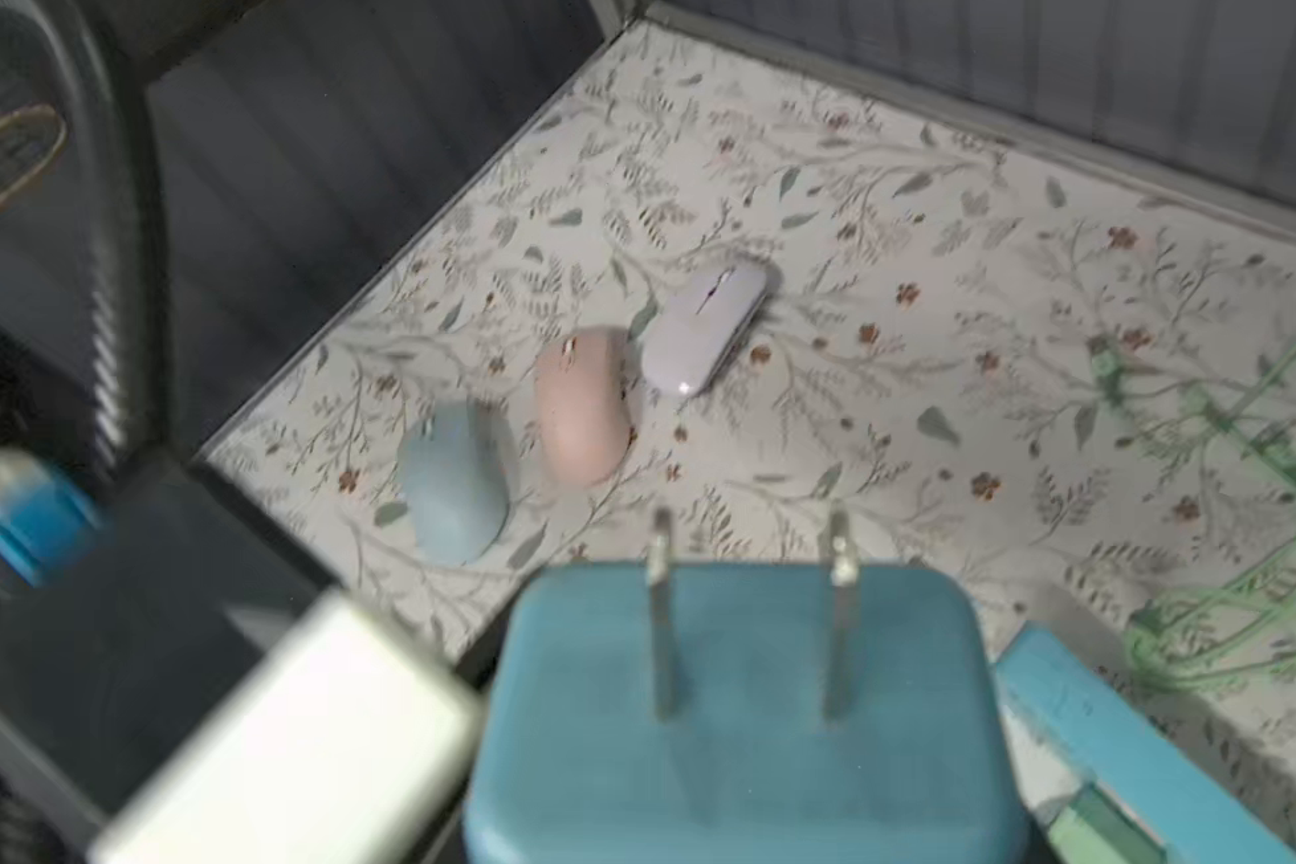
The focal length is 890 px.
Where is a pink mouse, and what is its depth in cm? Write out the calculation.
Pixel: (578, 370)
Endpoints: (575, 332), (590, 483)
Span in the image = √((590 - 575)² + (483 - 332)²) = 152 px
Physical span ≈ 9.9 cm
Depth = focal length · physical span / span in the image = 890 · 9.9 / 152 = 58.0 cm
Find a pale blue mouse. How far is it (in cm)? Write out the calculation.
Pixel: (445, 459)
Endpoints: (434, 408), (470, 562)
Span in the image = √((470 - 434)² + (562 - 408)²) = 158 px
Physical span ≈ 10.0 cm
Depth = focal length · physical span / span in the image = 890 · 10.0 / 158 = 56.3 cm
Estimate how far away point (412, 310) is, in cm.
71.4
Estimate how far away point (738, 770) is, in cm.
7.0
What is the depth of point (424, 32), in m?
0.76
